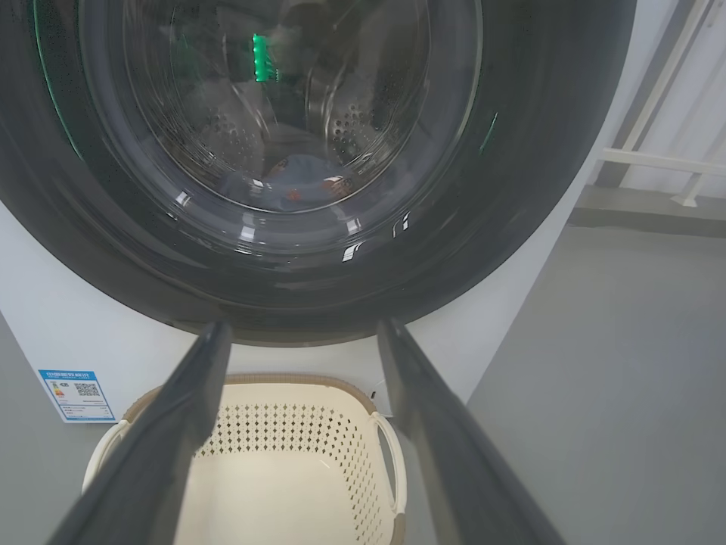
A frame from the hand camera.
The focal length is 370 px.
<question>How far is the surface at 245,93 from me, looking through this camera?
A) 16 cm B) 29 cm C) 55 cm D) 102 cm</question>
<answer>B</answer>
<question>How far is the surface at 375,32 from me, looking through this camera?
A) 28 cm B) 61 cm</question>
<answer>A</answer>
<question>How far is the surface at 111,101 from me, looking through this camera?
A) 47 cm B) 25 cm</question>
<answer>B</answer>
